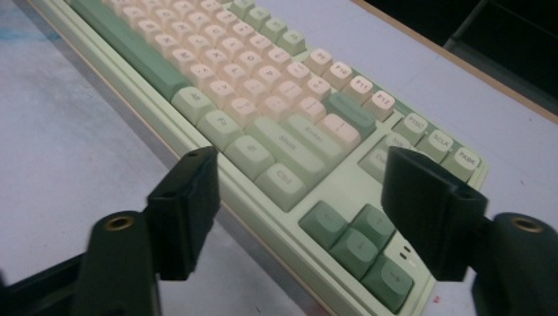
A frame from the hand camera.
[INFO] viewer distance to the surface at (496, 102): 33.9 centimeters.
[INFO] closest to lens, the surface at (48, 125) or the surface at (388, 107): The surface at (48, 125).
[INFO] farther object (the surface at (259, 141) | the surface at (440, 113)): The surface at (440, 113).
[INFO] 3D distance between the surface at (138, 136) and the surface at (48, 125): 4.7 centimeters.
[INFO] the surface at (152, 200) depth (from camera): 6.7 centimeters.
